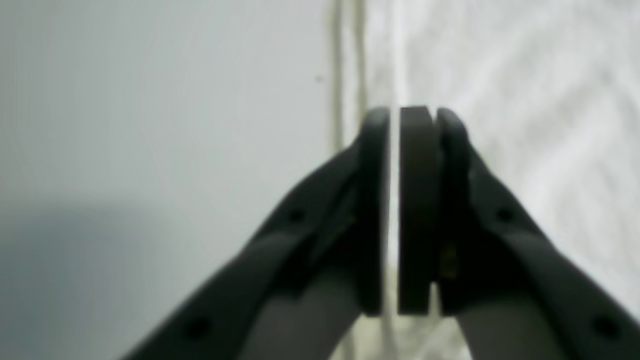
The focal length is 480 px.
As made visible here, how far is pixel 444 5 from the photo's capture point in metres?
0.21

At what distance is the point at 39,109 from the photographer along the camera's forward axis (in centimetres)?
20.8

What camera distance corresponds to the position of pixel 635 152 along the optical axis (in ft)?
0.65

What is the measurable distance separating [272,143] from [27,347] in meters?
0.11

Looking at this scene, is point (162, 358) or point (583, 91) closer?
point (162, 358)

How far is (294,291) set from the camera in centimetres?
7.7

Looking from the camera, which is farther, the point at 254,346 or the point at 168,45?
the point at 168,45

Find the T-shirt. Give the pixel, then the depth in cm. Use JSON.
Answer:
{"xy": [629, 110], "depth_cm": 20.1}

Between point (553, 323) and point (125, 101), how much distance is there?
0.19 m

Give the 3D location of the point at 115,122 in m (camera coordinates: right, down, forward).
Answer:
(-0.078, -0.023, 0.205)

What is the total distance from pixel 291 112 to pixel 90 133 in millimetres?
77

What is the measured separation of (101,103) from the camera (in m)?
0.21

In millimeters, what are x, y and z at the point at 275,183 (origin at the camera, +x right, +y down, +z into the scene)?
(-16, 1, 198)

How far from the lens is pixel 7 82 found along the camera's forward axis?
0.21 meters

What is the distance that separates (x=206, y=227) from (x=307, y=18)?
9.6cm

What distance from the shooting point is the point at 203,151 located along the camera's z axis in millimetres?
202

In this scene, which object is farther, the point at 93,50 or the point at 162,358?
the point at 93,50

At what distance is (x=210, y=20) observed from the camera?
0.21m
